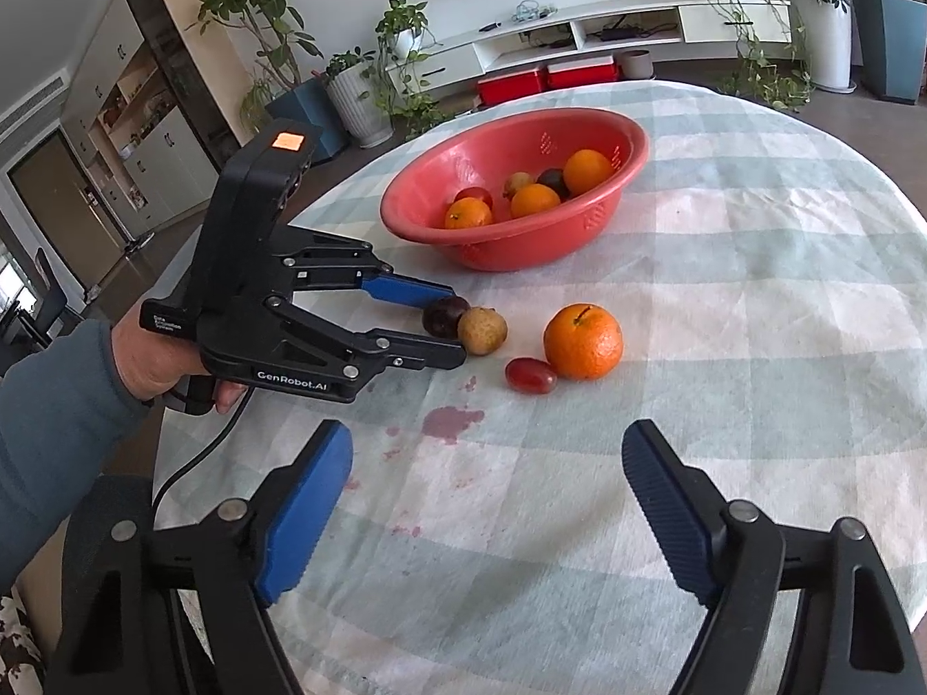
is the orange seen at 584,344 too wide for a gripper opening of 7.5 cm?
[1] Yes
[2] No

2

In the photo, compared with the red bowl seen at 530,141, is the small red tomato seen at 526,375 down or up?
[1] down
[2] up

1

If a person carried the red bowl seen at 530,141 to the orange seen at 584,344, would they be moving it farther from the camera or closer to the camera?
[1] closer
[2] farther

1

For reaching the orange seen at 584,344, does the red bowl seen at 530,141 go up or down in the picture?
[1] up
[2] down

2

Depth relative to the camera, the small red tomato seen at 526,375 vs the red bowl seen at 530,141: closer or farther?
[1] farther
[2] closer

2

